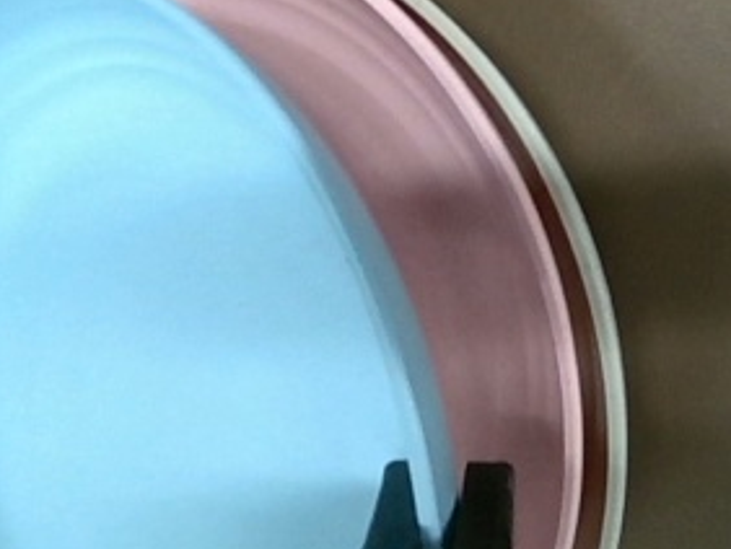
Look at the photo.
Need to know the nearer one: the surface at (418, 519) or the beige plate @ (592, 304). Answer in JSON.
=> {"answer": "surface at (418, 519)"}
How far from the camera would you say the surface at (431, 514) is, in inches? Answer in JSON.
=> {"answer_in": 5.8}
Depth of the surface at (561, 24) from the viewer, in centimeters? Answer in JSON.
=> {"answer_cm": 18.4}
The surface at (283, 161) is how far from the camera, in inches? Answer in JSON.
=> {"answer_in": 6.9}
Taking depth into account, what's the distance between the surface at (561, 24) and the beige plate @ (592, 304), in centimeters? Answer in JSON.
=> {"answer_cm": 5.3}
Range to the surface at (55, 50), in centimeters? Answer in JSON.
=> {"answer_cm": 18.6}
